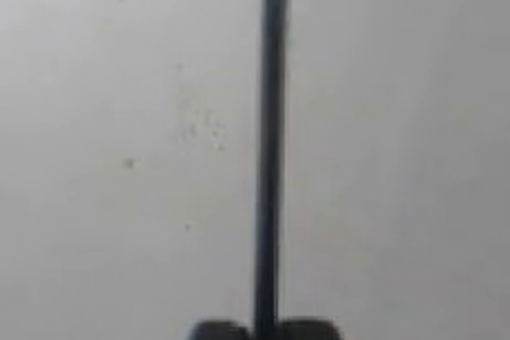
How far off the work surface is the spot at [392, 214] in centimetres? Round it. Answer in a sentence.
Its height is 0 centimetres.
